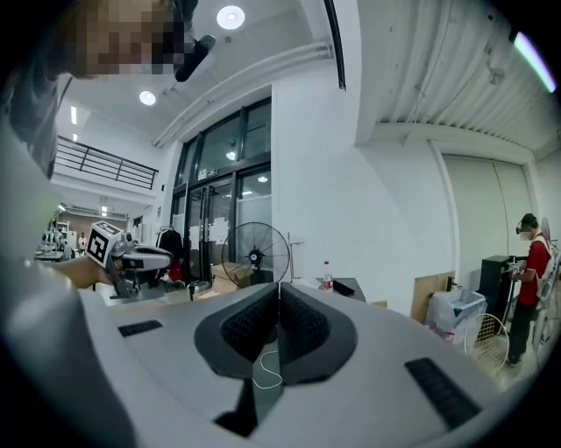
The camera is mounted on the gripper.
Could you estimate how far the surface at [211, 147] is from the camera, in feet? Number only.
10.9

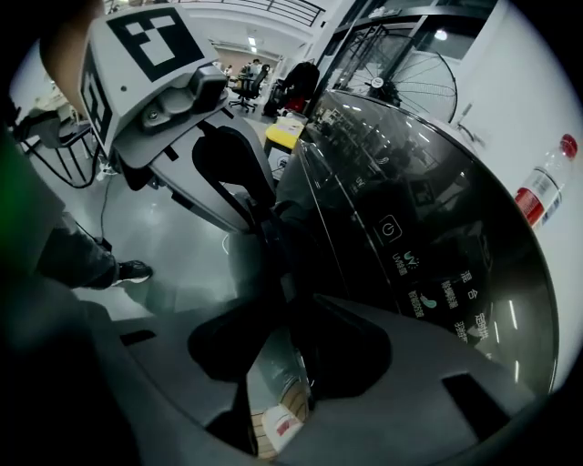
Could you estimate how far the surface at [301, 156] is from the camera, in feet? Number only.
0.9

